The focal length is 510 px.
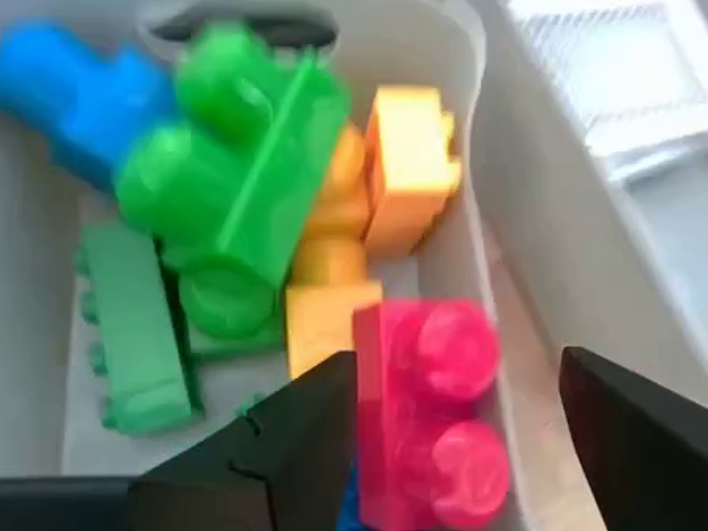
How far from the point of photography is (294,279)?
168 millimetres

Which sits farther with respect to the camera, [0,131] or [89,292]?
[89,292]

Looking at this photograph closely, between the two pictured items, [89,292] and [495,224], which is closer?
[89,292]

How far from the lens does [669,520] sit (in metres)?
0.063

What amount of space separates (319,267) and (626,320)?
0.322 feet

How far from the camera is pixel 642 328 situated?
0.143 meters

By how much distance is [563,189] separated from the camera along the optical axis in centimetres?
15.8

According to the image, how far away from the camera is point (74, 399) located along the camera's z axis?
170 mm

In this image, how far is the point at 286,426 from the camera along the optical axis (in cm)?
7.2

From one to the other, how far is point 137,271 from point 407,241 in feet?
0.280

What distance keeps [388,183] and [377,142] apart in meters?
0.015

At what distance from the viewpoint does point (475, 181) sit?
0.217 metres

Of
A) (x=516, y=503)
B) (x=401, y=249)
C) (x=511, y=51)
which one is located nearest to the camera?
(x=516, y=503)

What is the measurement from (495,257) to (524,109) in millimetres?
70

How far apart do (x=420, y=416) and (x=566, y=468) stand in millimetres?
92

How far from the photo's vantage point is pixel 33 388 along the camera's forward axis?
15.4 centimetres

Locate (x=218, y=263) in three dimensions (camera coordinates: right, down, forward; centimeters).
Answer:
(-3.3, 0.0, 13.1)

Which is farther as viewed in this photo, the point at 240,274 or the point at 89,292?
the point at 89,292

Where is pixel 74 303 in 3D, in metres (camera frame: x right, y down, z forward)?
(-0.089, 0.012, 0.173)

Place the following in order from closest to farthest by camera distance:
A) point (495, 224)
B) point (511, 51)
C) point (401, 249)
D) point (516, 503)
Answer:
point (516, 503)
point (511, 51)
point (401, 249)
point (495, 224)

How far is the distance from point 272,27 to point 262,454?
0.453 feet

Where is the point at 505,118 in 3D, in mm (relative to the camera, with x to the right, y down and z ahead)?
(54, -52, 178)

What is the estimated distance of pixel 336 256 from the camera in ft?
0.557
